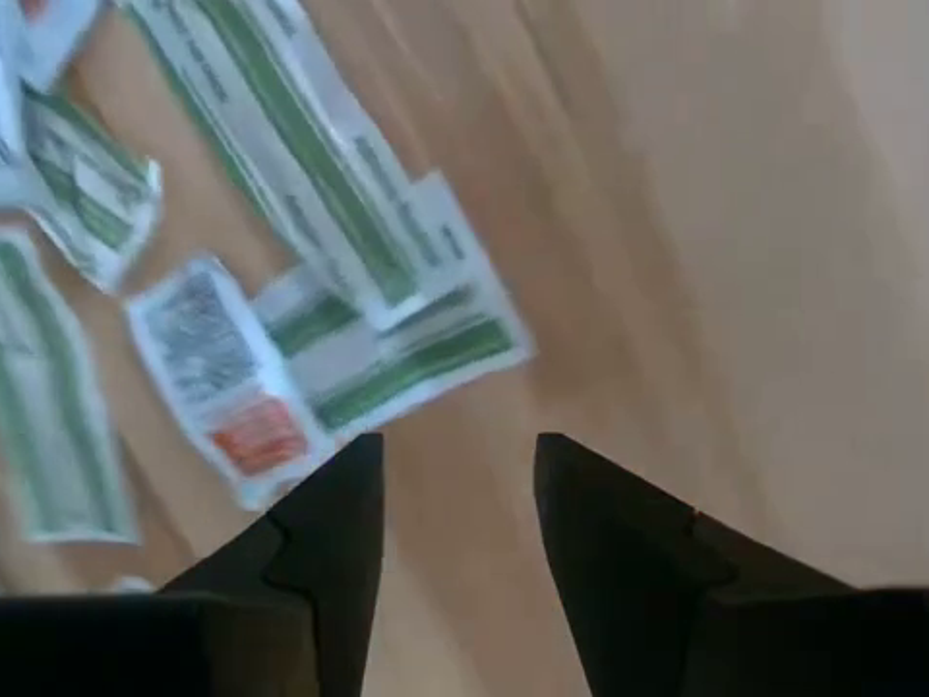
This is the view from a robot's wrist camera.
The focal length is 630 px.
Question: If a card slides sideways across the lens and the white packet at <213, 361> is still visible after the green strip at <62, 359> is hidden, which side did the card come from, right or left?
1) left 2) right
Answer: 1

Question: If you guide a person sharing the camera's view toward the green strip at <62, 359> by clock directions, with 12 straight ahead, is it closer to 9 o'clock or 3 o'clock?
1) 9 o'clock 2) 3 o'clock
Answer: 1

Question: Relative to the white packet at <213, 361>, is the camera's pointing error a rightward one?
1) no 2) yes
Answer: 2

Question: Discarding the one that sits lower in the picture, which of the green-striped strip at <262, 68> or the green strip at <62, 359> is kept?
1) the green-striped strip 2) the green strip
Answer: 1

